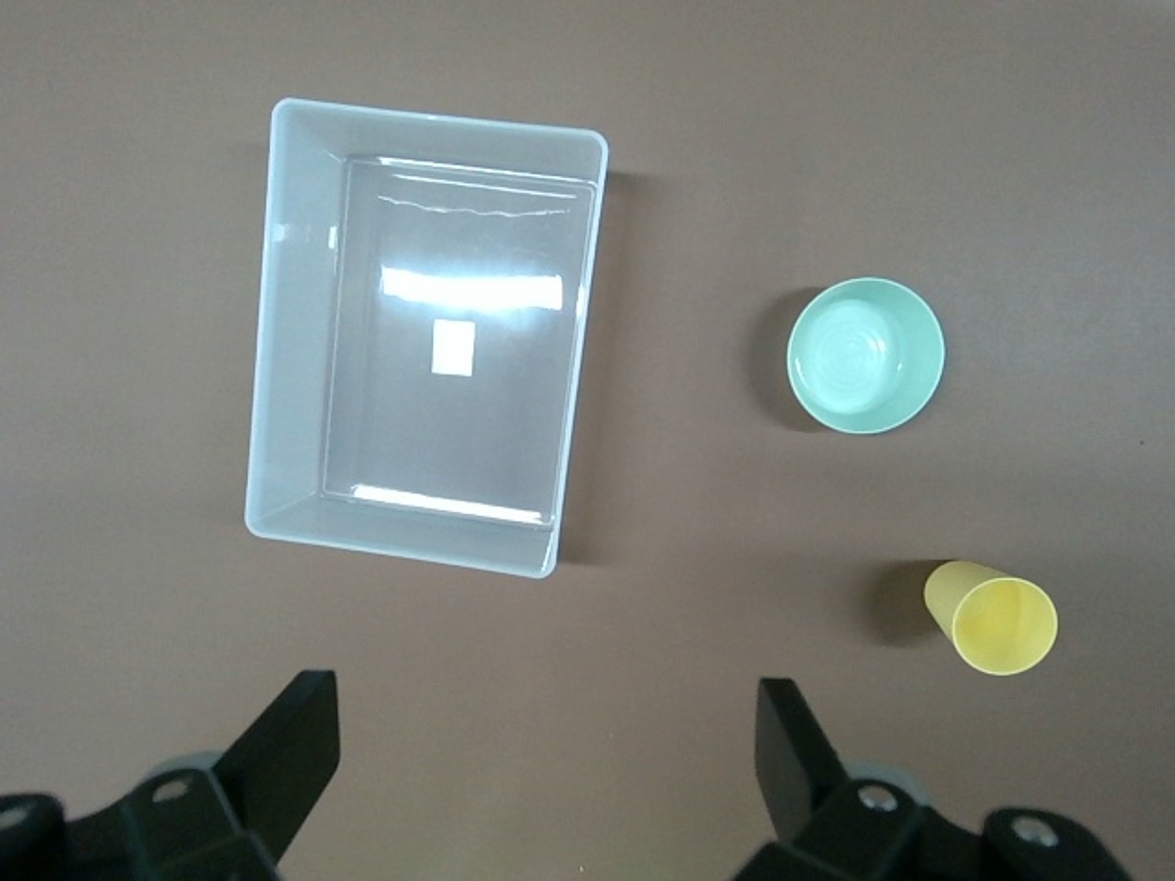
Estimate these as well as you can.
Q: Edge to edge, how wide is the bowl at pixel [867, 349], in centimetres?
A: Something like 11.7 centimetres.
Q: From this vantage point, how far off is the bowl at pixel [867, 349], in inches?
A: Maybe 23.1 inches.
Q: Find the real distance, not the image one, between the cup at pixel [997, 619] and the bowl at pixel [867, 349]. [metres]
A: My estimate is 0.248 metres.
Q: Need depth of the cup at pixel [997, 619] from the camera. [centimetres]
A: 58.5 centimetres or so.
